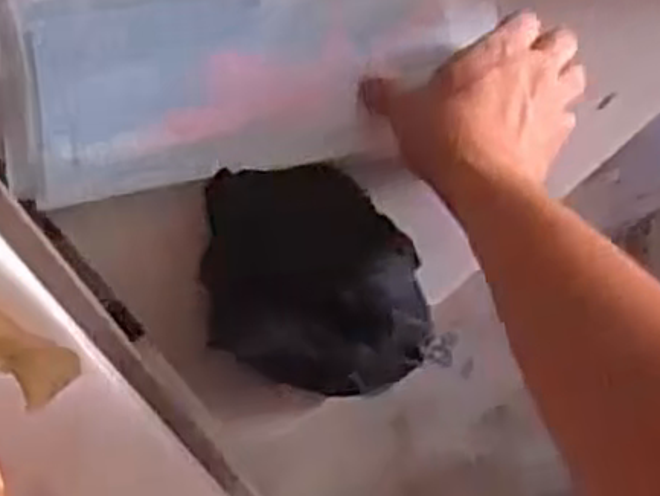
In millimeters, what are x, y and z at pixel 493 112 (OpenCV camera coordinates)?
(81, -66, 543)

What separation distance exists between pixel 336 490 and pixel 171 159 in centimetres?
78.7

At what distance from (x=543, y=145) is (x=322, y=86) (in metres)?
0.140

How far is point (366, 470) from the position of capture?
4.337ft

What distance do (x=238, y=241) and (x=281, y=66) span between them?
0.111m

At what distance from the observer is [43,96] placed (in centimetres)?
63.0

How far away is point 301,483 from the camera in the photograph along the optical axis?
52.30 inches

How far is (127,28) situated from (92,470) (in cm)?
27.2

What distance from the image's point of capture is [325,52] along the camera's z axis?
0.635 meters

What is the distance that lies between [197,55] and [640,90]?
261 millimetres

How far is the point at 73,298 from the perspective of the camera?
50.1 cm

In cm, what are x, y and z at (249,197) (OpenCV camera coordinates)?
(-4.5, -2.7, 59.9)

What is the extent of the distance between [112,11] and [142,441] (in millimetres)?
267

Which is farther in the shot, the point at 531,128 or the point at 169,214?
the point at 169,214

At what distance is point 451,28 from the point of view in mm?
639

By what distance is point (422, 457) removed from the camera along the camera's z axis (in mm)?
1307

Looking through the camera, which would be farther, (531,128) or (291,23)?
(291,23)

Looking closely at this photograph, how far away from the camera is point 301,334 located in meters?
0.585

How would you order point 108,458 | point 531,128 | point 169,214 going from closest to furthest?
point 108,458 → point 531,128 → point 169,214

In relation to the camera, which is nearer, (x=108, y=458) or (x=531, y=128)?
(x=108, y=458)

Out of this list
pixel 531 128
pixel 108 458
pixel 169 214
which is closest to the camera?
pixel 108 458

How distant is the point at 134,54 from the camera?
63.5cm

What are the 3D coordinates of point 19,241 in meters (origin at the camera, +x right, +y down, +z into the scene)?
(-0.147, -0.003, 0.503)
